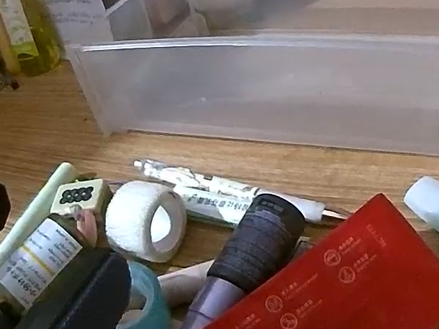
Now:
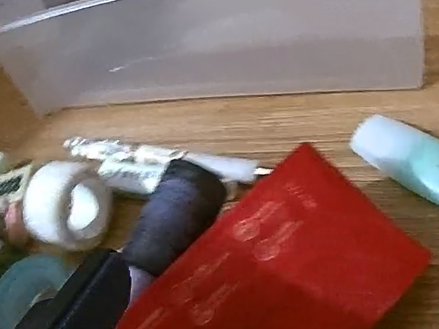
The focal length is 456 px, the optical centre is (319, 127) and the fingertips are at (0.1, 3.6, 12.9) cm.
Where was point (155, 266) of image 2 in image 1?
[246, 282]
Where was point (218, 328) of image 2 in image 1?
out of view
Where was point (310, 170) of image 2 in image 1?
[385, 216]
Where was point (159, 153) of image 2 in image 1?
[232, 186]
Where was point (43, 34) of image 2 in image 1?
[121, 62]
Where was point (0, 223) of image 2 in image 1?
[73, 227]
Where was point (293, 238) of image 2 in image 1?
[367, 269]
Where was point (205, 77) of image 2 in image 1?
[268, 124]
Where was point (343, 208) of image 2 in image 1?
[407, 249]
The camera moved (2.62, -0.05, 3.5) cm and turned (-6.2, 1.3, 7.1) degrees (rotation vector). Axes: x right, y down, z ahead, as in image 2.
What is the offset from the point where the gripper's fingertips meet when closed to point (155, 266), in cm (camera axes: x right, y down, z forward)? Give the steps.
Same point in image 1: (246, 282)
Lens distortion: too large to triangulate
Estimated depth ≈ 13.6 cm
Right of the camera ≈ -5.3 cm
Down from the camera ≈ 4.5 cm
From the fingertips = (right, down, depth) - fingertips = (-5.3, 4.5, 13.6) - (0.1, 3.6, 12.9) = (-5.4, 0.9, 0.7) cm
Between the fingers? no
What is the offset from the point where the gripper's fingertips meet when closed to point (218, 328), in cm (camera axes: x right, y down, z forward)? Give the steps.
Same point in image 1: out of view, so can't triangulate
Estimated depth ≈ 11.6 cm
Right of the camera ≈ -2.8 cm
Down from the camera ≈ 5.6 cm
From the fingertips = (right, down, depth) - fingertips = (-2.8, 5.6, 11.6) - (0.1, 3.6, 12.9) = (-2.9, 2.0, -1.3) cm
Between the fingers? maybe
